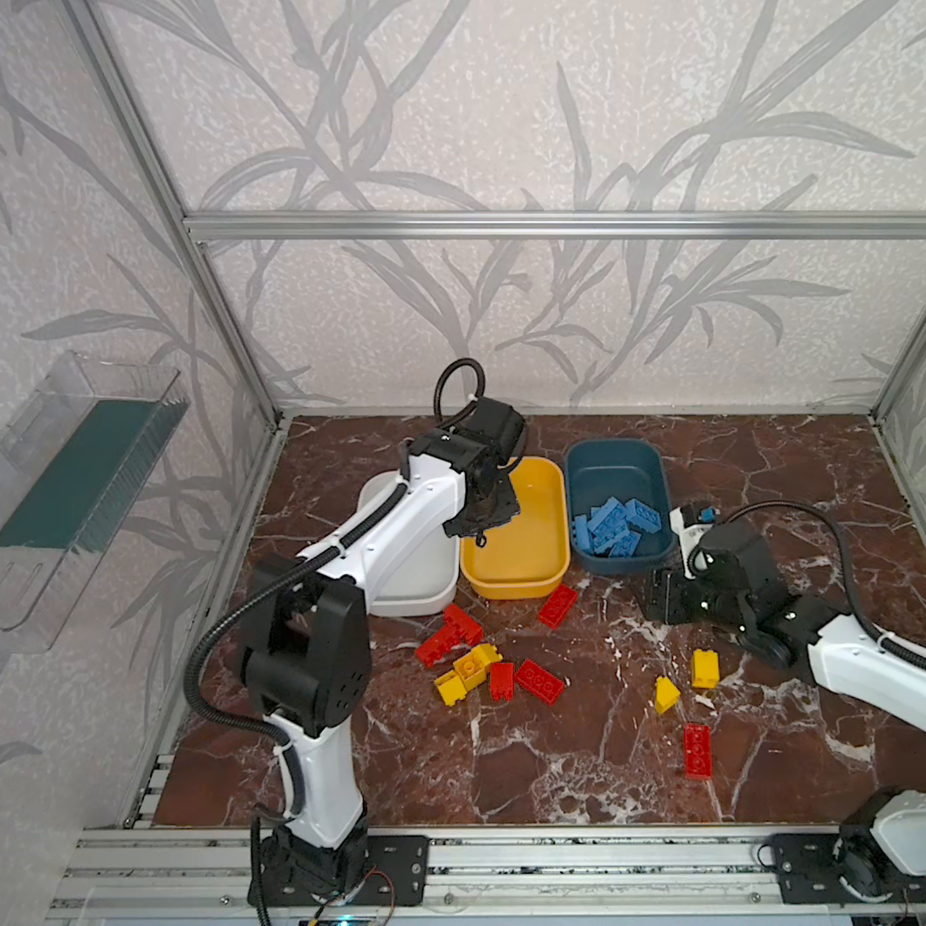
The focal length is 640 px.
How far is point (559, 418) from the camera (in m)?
1.242
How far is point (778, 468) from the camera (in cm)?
114.9
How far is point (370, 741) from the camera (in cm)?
84.8
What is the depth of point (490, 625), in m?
0.958
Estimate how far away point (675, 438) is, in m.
1.198
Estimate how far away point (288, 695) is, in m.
0.505
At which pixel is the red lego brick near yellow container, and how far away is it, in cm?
(564, 598), 96.1 cm
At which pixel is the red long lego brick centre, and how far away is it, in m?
(531, 675), 0.889 m
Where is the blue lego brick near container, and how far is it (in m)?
(635, 511), 1.016 m
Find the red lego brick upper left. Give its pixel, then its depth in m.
(459, 628), 0.919 m
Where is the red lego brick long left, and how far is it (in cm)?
(434, 649), 90.3 cm
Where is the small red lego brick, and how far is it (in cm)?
(503, 679), 87.6 cm
